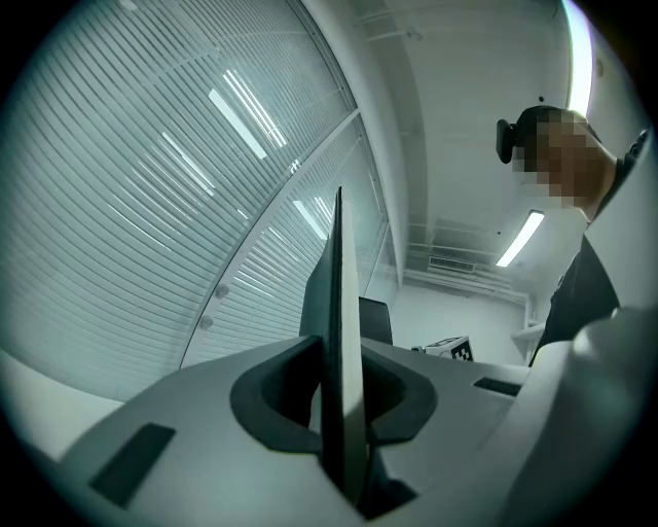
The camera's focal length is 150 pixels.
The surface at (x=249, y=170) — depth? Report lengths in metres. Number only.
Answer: 0.414
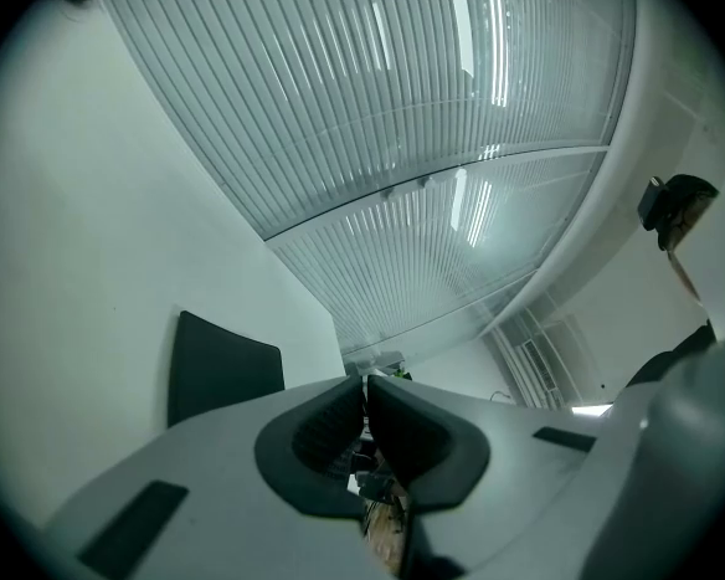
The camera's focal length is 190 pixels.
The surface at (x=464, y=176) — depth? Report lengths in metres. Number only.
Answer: 0.455
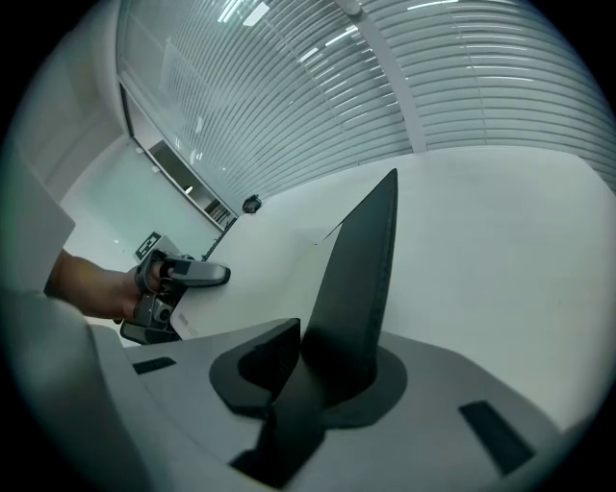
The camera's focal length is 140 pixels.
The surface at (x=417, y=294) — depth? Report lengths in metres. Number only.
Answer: 0.111
